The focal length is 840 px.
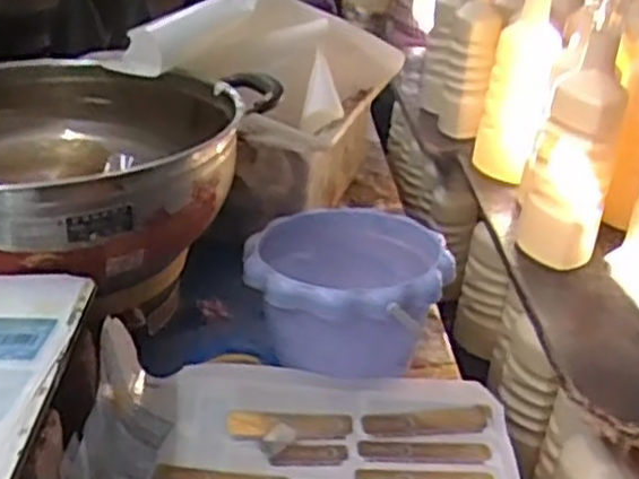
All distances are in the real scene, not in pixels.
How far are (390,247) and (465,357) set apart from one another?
55.0 centimetres

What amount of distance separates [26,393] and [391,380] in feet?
0.974

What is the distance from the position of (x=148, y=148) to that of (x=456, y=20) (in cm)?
63.8

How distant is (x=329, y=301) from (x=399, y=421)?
118 mm

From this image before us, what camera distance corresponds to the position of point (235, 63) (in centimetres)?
94.9

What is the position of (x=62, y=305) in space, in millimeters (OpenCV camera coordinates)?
(-157, 40, 505)

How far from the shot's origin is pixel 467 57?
1246mm

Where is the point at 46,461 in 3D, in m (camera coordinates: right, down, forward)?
(-0.141, 0.115, 0.428)

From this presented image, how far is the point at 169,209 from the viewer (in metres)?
0.579

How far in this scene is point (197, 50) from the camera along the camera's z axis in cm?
93.0

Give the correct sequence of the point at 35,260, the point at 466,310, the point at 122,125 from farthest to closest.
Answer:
1. the point at 466,310
2. the point at 122,125
3. the point at 35,260

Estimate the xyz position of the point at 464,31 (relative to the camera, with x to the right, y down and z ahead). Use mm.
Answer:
(213, -307, 1240)

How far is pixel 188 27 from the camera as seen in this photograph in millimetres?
885

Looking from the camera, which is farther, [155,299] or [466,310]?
[466,310]

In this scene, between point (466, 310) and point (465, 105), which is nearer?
point (466, 310)

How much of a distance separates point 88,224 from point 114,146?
0.804ft

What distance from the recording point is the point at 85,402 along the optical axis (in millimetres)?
491

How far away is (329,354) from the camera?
64.3 centimetres

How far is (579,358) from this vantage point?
67.5cm

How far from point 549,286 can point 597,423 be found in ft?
0.694

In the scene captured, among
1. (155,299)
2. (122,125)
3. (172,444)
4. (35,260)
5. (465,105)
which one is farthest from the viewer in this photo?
(465,105)

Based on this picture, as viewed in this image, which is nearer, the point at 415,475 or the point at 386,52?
the point at 415,475

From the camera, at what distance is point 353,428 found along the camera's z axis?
0.620 meters
